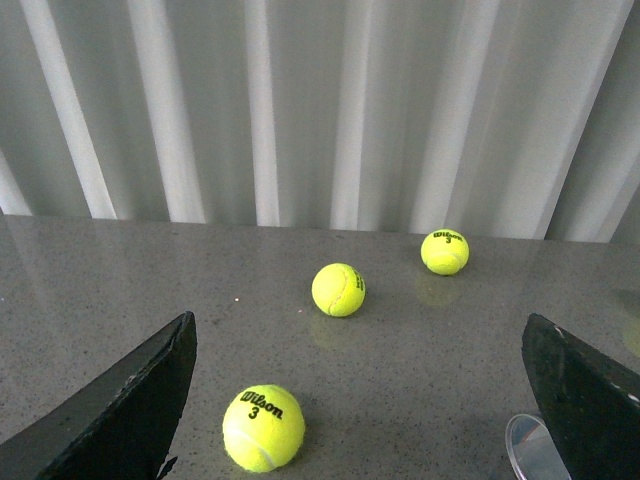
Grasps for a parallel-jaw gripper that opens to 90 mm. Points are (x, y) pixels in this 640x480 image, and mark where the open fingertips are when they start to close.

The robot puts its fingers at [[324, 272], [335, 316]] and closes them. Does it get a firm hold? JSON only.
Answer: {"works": true}

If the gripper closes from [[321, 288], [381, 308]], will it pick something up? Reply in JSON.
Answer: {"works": false, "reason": "finger_hits_object"}

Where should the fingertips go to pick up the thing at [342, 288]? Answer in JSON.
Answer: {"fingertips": [[303, 290], [373, 294]]}

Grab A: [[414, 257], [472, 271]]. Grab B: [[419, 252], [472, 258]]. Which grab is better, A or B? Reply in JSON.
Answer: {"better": "B", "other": "slips"}

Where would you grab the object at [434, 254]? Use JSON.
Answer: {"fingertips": [[417, 247], [472, 259]]}

